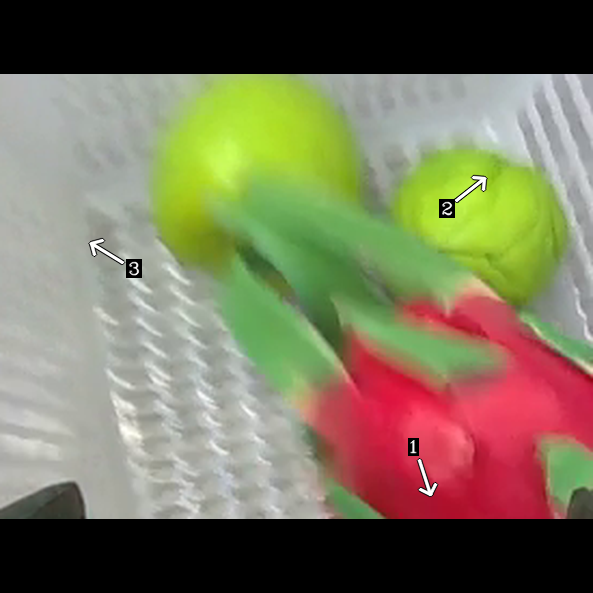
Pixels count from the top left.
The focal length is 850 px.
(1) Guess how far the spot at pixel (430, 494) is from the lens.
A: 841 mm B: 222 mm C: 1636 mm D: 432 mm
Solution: B
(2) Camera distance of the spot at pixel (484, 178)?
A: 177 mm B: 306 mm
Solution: B
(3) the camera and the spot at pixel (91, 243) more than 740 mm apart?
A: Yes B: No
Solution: B
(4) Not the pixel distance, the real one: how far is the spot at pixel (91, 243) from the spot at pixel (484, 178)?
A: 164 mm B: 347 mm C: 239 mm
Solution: A
